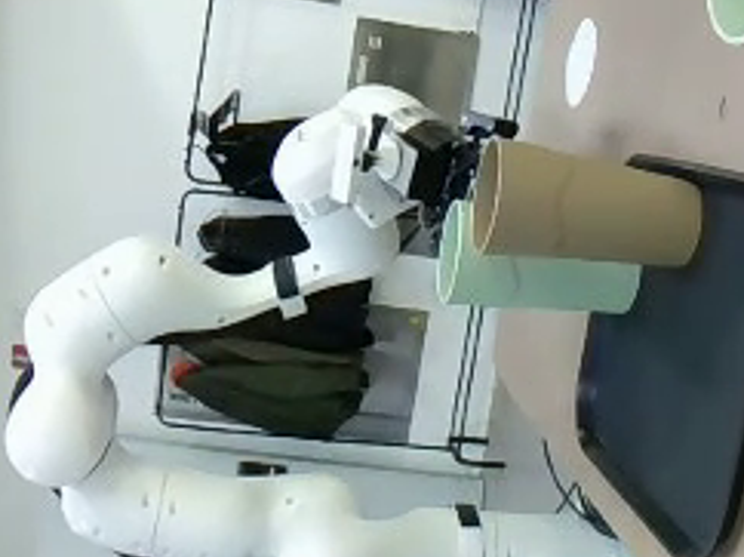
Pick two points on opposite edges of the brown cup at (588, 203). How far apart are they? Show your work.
Physical size ≈ 7.0 cm
Edges: (584, 258), (592, 159)
Size in pixels = √((592 − 584)² + (258 − 159)²) = 99 px
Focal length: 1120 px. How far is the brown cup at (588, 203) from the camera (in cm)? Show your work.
Distance from the camera = focal length × physical size ÷ size in pixels = 1120 × 7.0 ÷ 99 = 79.2 cm
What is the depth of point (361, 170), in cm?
103.8
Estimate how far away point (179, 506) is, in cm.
113.3
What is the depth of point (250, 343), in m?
4.29
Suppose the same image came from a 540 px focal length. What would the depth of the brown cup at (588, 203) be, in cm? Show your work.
Distance from the camera = focal length × physical size ÷ size in pixels = 540 × 7.0 ÷ 99 = 38.2 cm
